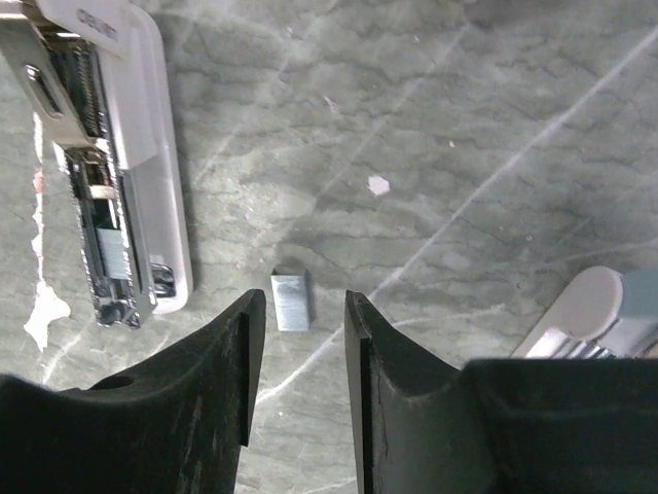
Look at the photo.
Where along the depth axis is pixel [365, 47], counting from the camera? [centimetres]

The depth is 13.2 centimetres.

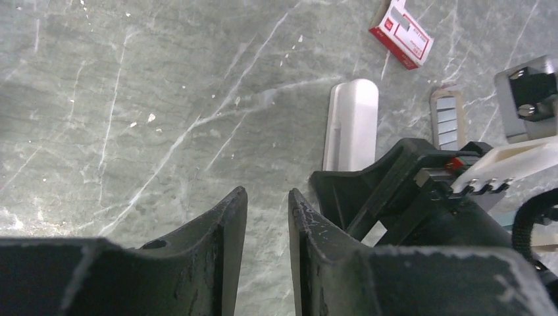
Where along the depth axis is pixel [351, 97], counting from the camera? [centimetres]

The depth is 23.8 centimetres.

